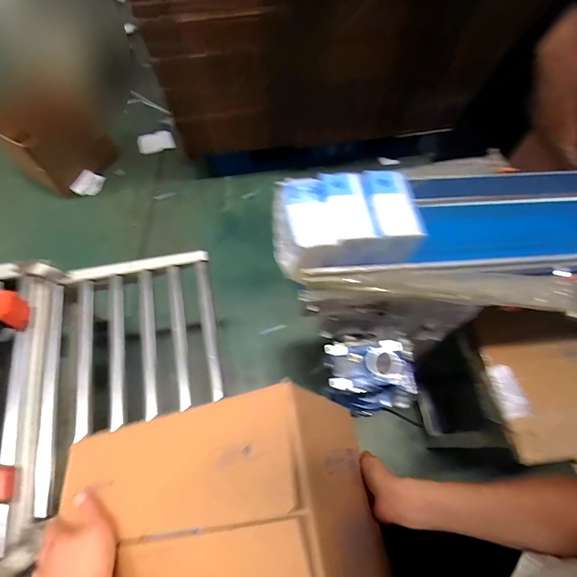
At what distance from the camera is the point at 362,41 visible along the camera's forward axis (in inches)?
46.75

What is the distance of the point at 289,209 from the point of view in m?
0.49

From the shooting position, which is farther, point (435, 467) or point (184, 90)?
point (184, 90)

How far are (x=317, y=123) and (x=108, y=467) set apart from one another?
1514 mm

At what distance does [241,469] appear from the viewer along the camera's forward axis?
0.34 m

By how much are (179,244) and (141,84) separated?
0.80 m

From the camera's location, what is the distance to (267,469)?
0.34m

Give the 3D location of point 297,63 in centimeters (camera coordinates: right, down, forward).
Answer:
(3.4, -81.8, 124.4)

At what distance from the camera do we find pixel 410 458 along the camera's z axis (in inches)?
42.17

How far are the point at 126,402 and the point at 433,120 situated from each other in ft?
5.32

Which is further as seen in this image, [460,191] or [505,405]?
[505,405]

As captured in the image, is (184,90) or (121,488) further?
(184,90)

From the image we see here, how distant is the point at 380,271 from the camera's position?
1.576 feet

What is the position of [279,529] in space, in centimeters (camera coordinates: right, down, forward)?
(-0.8, 21.8, 30.9)

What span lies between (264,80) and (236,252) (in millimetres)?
715

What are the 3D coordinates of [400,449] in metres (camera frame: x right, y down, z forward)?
(0.350, 0.503, 1.072)

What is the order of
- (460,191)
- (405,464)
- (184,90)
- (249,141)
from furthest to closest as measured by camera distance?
1. (249,141)
2. (184,90)
3. (405,464)
4. (460,191)

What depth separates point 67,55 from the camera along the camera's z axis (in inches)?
68.83

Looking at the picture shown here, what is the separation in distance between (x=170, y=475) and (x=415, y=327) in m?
0.51

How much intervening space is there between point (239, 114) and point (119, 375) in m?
1.09

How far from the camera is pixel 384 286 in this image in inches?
19.44

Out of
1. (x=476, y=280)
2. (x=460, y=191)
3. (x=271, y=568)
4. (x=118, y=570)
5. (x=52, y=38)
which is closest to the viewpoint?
(x=271, y=568)

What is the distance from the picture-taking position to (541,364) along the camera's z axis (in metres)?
0.84
